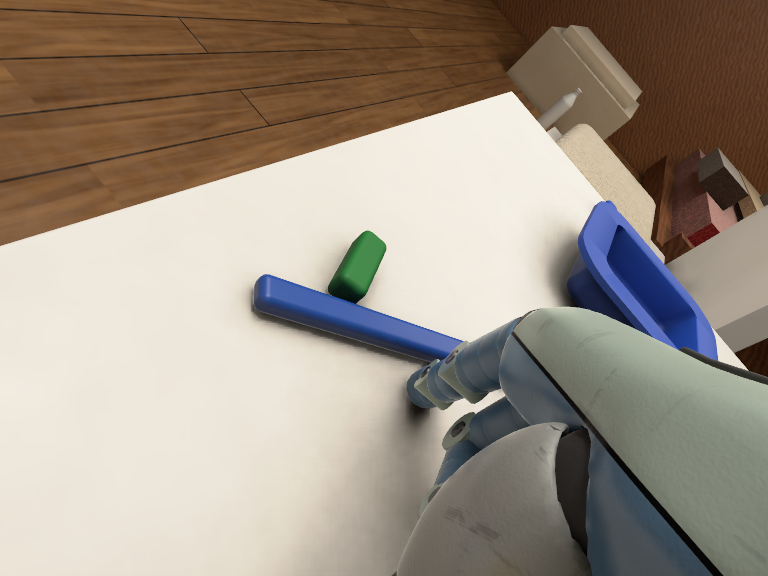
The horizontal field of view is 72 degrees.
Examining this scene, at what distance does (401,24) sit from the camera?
2808 millimetres

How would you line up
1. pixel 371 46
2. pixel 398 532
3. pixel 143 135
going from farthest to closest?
pixel 371 46, pixel 143 135, pixel 398 532

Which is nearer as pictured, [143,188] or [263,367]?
[263,367]

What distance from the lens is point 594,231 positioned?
323mm

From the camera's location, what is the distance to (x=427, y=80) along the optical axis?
8.522 ft

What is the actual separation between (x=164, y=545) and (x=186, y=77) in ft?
5.019

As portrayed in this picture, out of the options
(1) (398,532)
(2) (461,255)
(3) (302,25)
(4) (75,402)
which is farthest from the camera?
(3) (302,25)

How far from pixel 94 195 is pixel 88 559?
1.096 metres

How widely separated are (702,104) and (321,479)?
17.112ft

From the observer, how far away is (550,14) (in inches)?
181.16

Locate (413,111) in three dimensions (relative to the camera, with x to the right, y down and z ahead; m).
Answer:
(0.128, -0.766, 2.278)

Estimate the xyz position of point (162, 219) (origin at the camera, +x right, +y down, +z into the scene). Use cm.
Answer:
(-6.7, -2.1, 15.8)

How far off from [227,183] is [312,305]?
0.056 m

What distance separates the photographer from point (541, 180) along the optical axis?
1.346 ft

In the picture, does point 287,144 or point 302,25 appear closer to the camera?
point 287,144

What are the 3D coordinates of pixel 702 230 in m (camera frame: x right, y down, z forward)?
(1.584, -0.286, 2.609)

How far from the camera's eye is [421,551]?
0.080 metres

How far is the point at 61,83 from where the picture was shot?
3.737 feet

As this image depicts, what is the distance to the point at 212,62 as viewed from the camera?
1.533 meters

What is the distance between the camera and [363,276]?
18.5cm

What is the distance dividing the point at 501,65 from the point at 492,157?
3742mm

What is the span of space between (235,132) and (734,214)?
10.841ft
